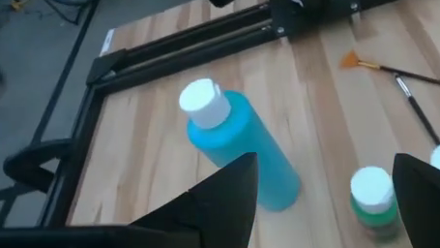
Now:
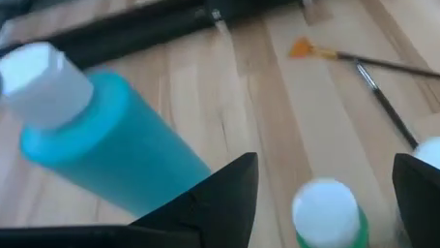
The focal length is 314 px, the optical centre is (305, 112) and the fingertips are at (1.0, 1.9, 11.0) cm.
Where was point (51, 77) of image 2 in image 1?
[214, 101]
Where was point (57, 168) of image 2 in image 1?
[208, 151]
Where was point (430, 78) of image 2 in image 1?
out of view
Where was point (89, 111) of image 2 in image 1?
[228, 120]
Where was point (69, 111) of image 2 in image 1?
[218, 120]
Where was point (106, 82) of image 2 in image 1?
[237, 101]
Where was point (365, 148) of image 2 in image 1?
[400, 145]
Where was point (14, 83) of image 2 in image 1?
[195, 106]
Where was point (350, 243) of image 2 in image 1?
[387, 208]
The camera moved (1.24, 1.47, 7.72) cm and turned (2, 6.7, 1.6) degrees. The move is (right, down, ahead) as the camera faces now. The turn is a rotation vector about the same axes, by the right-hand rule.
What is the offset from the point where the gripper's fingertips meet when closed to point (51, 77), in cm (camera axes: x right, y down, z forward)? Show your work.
Same point in image 1: (214, 101)
Lens distortion: small
Corrected for the turn = (214, 101) rotated by (-2, -6.7, -1.6) degrees = (173, 115)
Parallax in x = 173 - 51 = 122 px
Pixels from centre = 173 - 305 = -132 px
Depth = (focal length * move right - pixels from centre * move ahead) / parallax = (314 * 1.24 - (-132) * 7.72) / 122 = (389.36 - (-1019.04)) / 122 = 1408.4 / 122 = 11.5 cm
Right of the camera = (x - centre x) * depth / focal length = (51 - 305) * 11.5 / 314 = -9.3 cm
Down from the camera = (y - centre y) * depth / focal length = (77 - 112) * 11.5 / 314 = -1.3 cm
From the fingertips = (right, down, depth) - fingertips = (-9.3, -1.3, 11.5) - (1.0, 1.9, 11.0) = (-10.3, -3.2, 0.5) cm
Would closing now pinch that exact spot? no
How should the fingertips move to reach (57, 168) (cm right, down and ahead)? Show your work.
Same point in image 1: (208, 151)
Lens distortion: small
Corrected for the turn = (208, 151) rotated by (-2, -6.7, -1.6) degrees = (167, 168)
Parallax in x = 167 - 57 = 110 px
Pixels from centre = 167 - 305 = -138 px
Depth = (focal length * move right - pixels from centre * move ahead) / parallax = (314 * 1.24 - (-138) * 7.72) / 110 = (389.36 - (-1065.36)) / 110 = 1454.72 / 110 = 13.2 cm
Right of the camera: about -10.6 cm
Down from the camera: about 2.4 cm
From the fingertips = (right, down, depth) - fingertips = (-10.6, 2.4, 13.2) - (1.0, 1.9, 11.0) = (-11.6, 0.5, 2.2) cm
Would closing now pinch that exact spot? no
